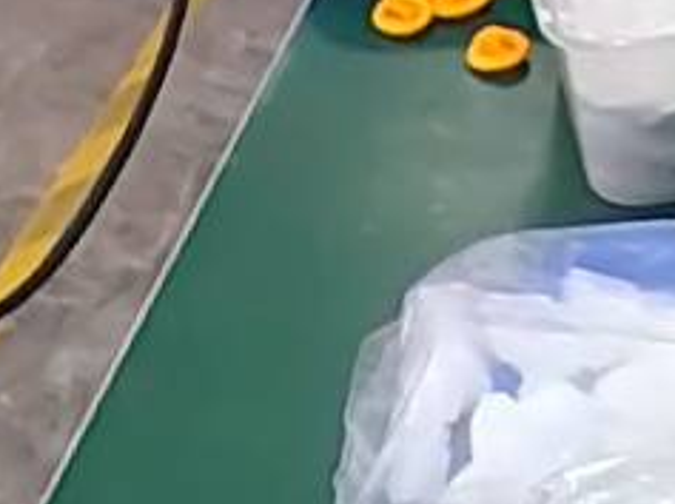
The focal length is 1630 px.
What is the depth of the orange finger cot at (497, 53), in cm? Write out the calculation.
Opposite edges: (464, 50), (531, 50)
Real size ≈ 2.2 cm
Size in pixels = 531 - 464 = 67 px
Distance from the camera = focal length × real size / size in pixels = 1630 × 2.2 / 67 = 53.5 cm
